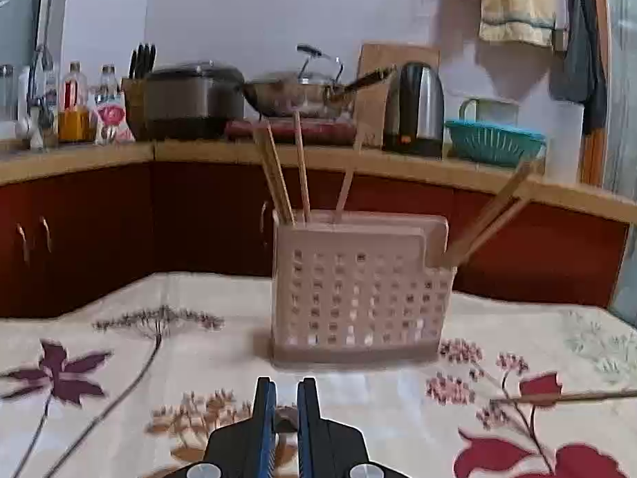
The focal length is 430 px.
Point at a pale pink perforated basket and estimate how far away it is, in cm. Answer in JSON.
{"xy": [357, 294], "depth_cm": 39.9}
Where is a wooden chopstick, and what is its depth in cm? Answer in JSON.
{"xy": [595, 397], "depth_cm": 36.9}
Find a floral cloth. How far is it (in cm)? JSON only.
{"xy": [7, 419], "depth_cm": 30.2}
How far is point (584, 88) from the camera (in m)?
0.907
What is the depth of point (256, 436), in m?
0.094
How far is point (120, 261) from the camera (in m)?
0.977
